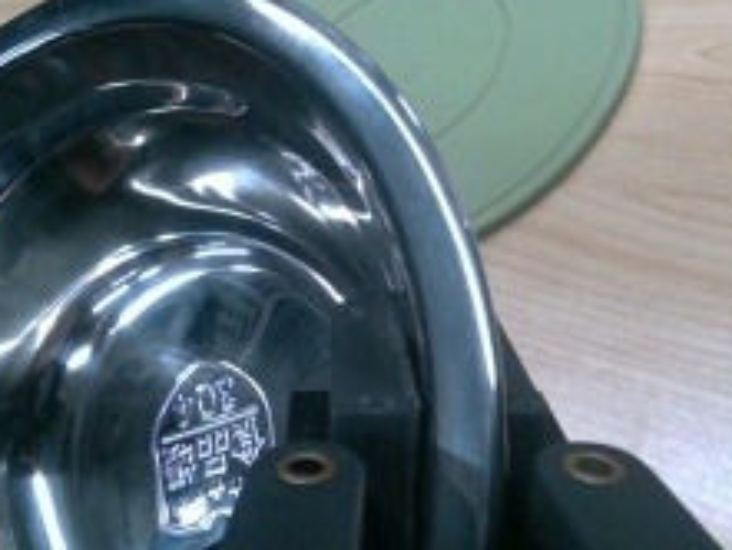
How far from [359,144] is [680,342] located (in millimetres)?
110

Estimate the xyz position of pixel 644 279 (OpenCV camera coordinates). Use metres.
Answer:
(0.068, 0.001, 0.177)

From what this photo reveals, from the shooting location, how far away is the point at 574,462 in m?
0.07

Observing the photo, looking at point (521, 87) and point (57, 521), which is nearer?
point (57, 521)

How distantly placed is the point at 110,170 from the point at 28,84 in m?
0.03

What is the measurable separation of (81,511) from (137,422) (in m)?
0.03

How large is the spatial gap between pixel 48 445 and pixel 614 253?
14.8 cm

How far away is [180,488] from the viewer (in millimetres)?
159

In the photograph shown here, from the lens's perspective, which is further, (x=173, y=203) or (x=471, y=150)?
(x=471, y=150)

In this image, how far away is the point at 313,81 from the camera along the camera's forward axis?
0.09m

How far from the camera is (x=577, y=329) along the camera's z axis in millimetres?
178

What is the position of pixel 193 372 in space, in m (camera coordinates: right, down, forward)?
(-0.040, 0.023, 0.165)

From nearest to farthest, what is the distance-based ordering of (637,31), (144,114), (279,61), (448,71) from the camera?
(279,61) → (144,114) → (637,31) → (448,71)

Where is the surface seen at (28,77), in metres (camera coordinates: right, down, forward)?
(-0.067, -0.039, 0.142)

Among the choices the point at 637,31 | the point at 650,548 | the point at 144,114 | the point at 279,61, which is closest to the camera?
the point at 650,548

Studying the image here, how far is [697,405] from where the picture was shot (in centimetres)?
15.8

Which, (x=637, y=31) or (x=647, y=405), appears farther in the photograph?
(x=637, y=31)

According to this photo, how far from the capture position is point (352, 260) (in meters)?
0.13

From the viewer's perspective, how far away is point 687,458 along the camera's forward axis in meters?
0.15

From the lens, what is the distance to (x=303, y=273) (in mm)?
152

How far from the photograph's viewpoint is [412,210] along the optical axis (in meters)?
0.08

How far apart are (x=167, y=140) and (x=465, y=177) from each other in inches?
3.54

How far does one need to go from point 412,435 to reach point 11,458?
13.4 centimetres
